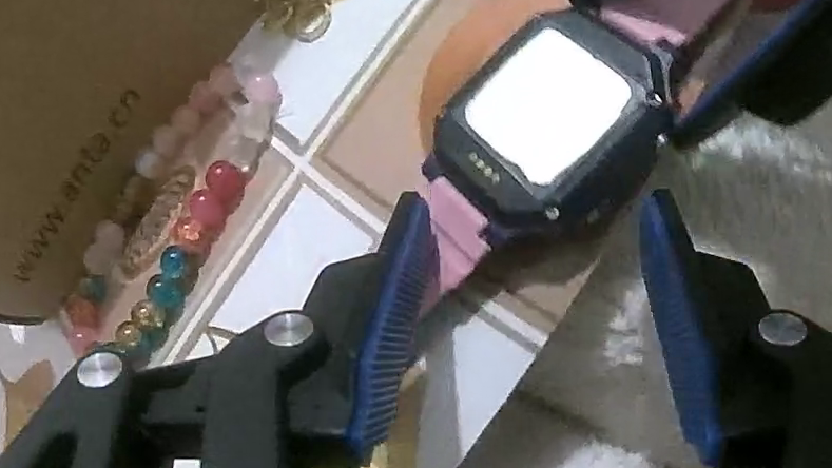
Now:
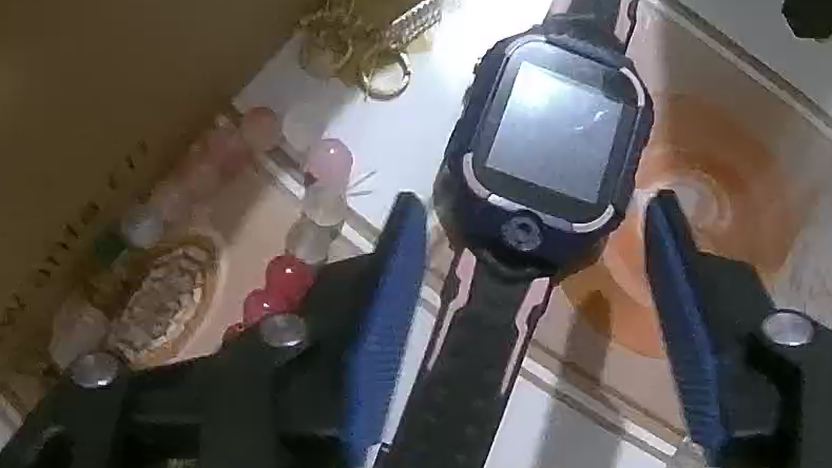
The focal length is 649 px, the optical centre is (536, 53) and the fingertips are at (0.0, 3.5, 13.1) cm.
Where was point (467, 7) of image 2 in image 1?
out of view
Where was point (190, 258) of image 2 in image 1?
[180, 183]
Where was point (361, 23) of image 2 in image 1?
out of view
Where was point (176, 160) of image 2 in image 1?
[170, 113]
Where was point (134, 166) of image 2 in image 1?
[129, 106]
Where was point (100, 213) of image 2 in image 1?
[111, 146]
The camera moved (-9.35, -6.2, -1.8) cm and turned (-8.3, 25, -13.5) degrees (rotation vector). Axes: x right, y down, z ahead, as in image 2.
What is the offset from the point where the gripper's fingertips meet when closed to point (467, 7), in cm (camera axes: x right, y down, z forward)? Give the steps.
In image 1: out of view, so can't triangulate
Depth by eye ≈ 16.7 cm
Right of the camera = (x - centre x) · depth / focal length = (467 - 536) · 16.7 / 649 = -1.8 cm
Down from the camera = (y - centre y) · depth / focal length = (7 - 53) · 16.7 / 649 = -1.2 cm
Offset = (right, down, depth) - fingertips = (-1.8, -1.2, 16.7) - (0.0, 3.5, 13.1) = (-1.8, -4.7, 3.6) cm
Is that point where the fingertips would close? no
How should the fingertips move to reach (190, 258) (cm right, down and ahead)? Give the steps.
In image 1: (180, 183)
Lens distortion: too large to triangulate
Depth by eye ≈ 12.7 cm
Right of the camera ≈ -7.9 cm
Down from the camera ≈ 4.7 cm
Offset = (right, down, depth) - fingertips = (-7.9, 4.7, 12.7) - (0.0, 3.5, 13.1) = (-7.9, 1.2, -0.4) cm
Is that point where the fingertips would close? no
